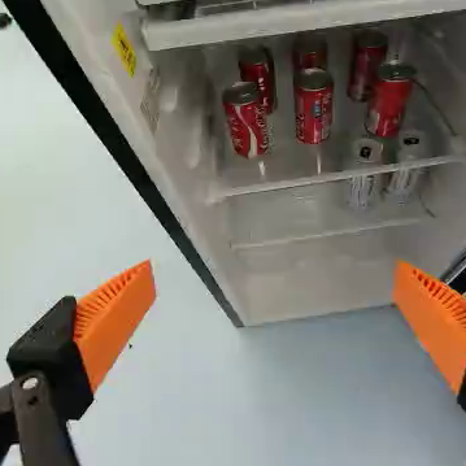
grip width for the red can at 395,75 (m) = 0.047
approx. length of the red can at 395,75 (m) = 0.110
